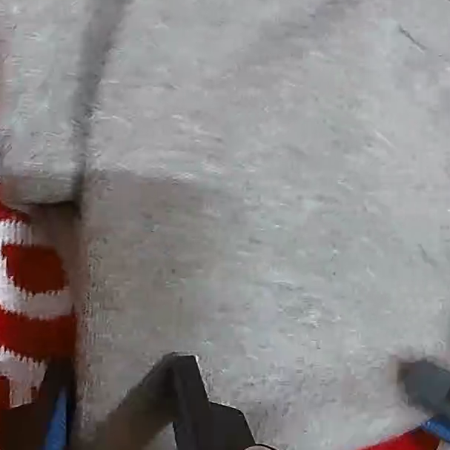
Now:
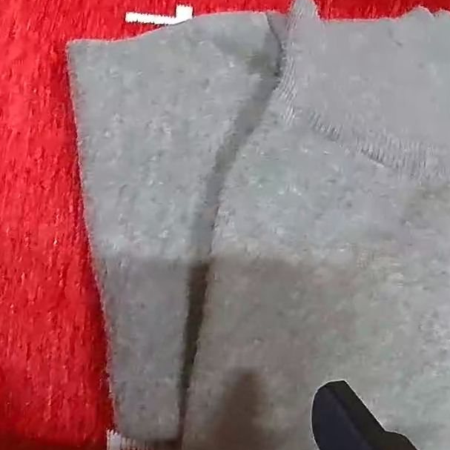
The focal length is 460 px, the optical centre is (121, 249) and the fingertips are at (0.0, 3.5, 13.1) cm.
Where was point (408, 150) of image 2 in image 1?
out of view
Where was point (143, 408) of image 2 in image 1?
[34, 156]
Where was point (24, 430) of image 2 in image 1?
out of view
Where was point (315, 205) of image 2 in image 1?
out of view
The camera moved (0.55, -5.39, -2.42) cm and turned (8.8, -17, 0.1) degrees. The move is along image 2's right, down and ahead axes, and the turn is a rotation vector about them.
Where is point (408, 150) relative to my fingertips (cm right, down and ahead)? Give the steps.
Match in image 1: out of view, so can't triangulate
Estimated depth ≈ 15.7 cm
Right of the camera ≈ 11.7 cm
Down from the camera ≈ -4.0 cm
From the fingertips = (right, down, depth) - fingertips = (11.7, -4.0, 15.7) - (0.0, 3.5, 13.1) = (11.7, -7.5, 2.6) cm
Between the fingers? no
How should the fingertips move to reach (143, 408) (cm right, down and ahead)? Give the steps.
Match in image 1: (34, 156)
Lens distortion: small
With the camera's turn undone = (34, 156) rotated by (-8.8, 17, -0.1) degrees = (172, 229)
Parallax in y = 229 - 408 = -179 px
Pixels from centre = 229 - 249 = -20 px
Depth = (focal length × move down - pixels from centre × move ahead) / parallax = (460 × (-5.39) - (-20) × (-2.42)) / (-179) = (-2479.4 - 48.4) / (-179) = -2527.8 / (-179) = 14.1 cm
Right of the camera ≈ 0.7 cm
Down from the camera ≈ 5.1 cm
From the fingertips = (right, down, depth) - fingertips = (0.7, 5.1, 14.1) - (0.0, 3.5, 13.1) = (0.7, 1.6, 1.0) cm
Between the fingers? no
